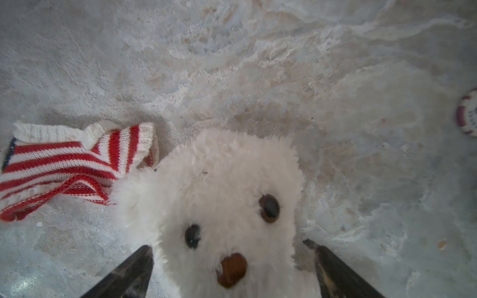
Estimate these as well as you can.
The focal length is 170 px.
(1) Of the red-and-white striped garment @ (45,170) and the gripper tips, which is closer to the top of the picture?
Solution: the red-and-white striped garment @ (45,170)
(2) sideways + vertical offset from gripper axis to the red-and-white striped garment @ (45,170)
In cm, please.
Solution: 19.2 to the left, 0.0 up
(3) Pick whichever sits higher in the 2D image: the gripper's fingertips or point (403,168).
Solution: point (403,168)
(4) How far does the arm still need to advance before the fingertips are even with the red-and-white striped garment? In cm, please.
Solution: 9.5
